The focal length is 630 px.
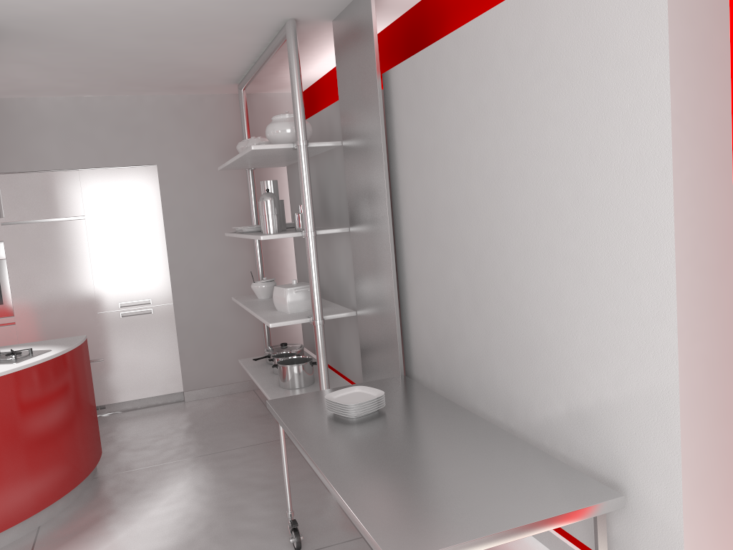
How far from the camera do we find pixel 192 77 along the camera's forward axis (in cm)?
471

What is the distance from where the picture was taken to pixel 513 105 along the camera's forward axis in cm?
216

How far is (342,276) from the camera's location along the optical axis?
4181mm

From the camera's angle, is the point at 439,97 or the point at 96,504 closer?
the point at 439,97

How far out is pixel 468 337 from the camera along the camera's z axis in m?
2.65

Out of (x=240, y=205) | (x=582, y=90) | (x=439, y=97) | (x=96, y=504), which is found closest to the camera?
(x=582, y=90)

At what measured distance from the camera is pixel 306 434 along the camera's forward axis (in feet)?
8.20

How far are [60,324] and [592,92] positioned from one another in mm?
4633

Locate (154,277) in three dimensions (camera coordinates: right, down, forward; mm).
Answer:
(-1779, 21, 5340)

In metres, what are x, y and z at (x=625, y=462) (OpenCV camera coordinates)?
(0.75, 0.54, 1.84)

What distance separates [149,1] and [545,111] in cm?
205

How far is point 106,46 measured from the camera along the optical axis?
3.72m

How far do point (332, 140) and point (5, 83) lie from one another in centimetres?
236

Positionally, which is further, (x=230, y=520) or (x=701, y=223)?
(x=230, y=520)

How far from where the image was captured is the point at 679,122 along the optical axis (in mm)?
1562

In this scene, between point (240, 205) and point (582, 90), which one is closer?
point (582, 90)

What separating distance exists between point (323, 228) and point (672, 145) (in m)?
2.60

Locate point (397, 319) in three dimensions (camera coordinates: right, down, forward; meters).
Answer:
(0.16, 0.23, 3.20)

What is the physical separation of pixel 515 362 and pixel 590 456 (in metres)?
0.45

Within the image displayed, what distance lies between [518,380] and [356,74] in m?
1.85

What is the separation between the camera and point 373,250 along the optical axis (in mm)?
3388

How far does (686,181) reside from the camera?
5.19 ft

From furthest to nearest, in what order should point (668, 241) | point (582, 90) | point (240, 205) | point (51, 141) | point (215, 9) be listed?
point (240, 205) → point (51, 141) → point (215, 9) → point (582, 90) → point (668, 241)
